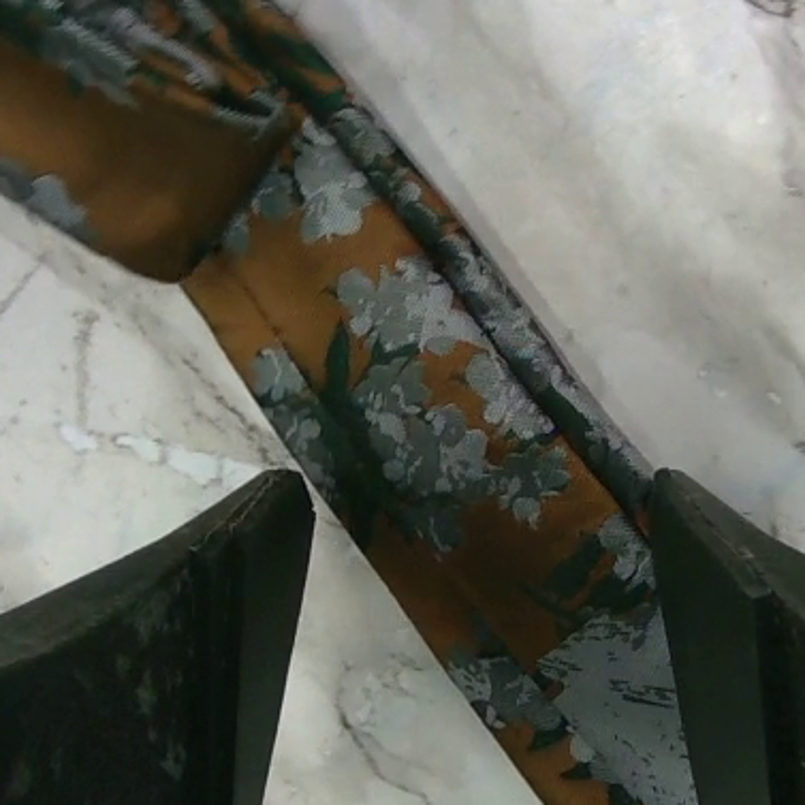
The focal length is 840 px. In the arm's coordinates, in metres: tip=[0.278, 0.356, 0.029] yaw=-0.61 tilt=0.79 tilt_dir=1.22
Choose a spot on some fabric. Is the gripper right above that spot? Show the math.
Fabric: at (33, 18)
Where the gripper would land: (473, 491)
Offset right in the image: about -0.047 m
Offset up in the image: about 0.073 m
Image right, in the arm's axes = (cos(yaw), sin(yaw)) = (cos(-0.61), sin(-0.61)) = (0.820, -0.573)
Image up, in the arm's axes = (-sin(yaw), cos(yaw)) = (0.573, 0.820)
Move = offset right * image right + offset up * image up = -0.047 * (0.820, -0.573) + 0.073 * (0.573, 0.820) = (0.003, 0.087) m
Goal = tip + move = (0.278, 0.356) + (0.003, 0.087) = (0.281, 0.443) m
Length of the move = sqrt(0.003^2 + 0.087^2) = 0.087 m
Lined up (within 0.02 m)? 0.087 >= 0.02, so no
